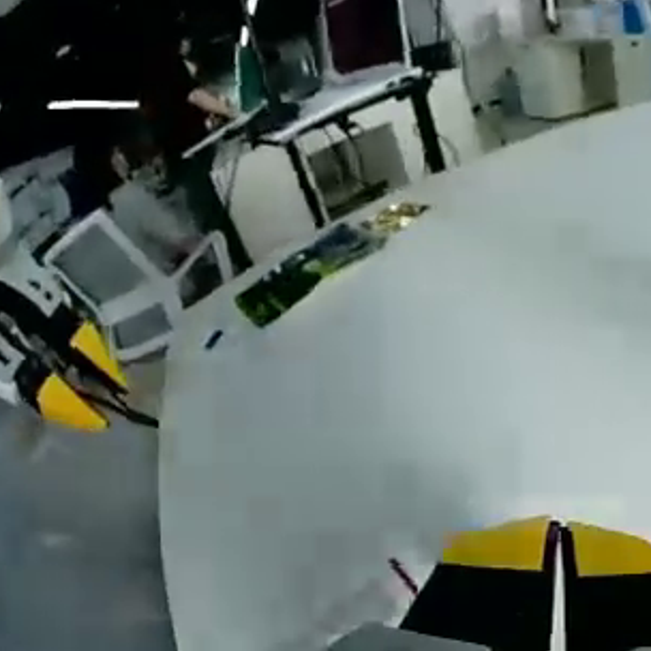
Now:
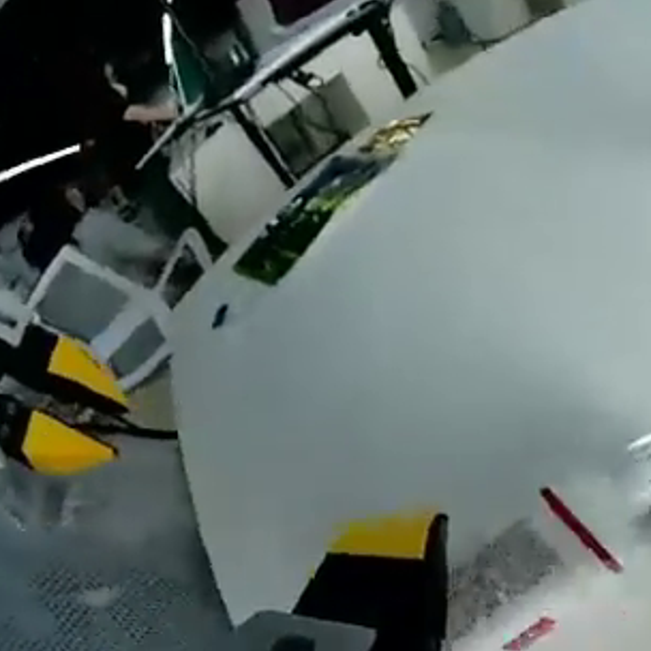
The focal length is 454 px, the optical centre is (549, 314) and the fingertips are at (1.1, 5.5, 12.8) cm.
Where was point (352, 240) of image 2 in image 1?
[333, 307]
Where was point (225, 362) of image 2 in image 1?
[209, 386]
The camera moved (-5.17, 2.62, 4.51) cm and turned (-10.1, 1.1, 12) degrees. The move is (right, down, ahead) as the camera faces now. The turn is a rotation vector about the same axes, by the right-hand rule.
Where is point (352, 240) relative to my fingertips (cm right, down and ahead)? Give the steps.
Match in image 1: (333, 307)
Lens distortion: too large to triangulate
Estimated depth ≈ 28.0 cm
Right of the camera ≈ -13.2 cm
Down from the camera ≈ -4.9 cm
From the fingertips = (right, down, depth) − fingertips = (-13.2, -4.9, 28.0) − (1.1, 5.5, 12.8) = (-14.3, -10.4, 15.2) cm
Between the fingers? no
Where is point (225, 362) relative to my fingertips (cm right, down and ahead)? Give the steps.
Match in image 1: (209, 386)
Lens distortion: too large to triangulate
Estimated depth ≈ 24.2 cm
Right of the camera ≈ -21.3 cm
Down from the camera ≈ 3.2 cm
From the fingertips = (right, down, depth) − fingertips = (-21.3, 3.2, 24.2) − (1.1, 5.5, 12.8) = (-22.4, -2.3, 11.4) cm
Between the fingers? no
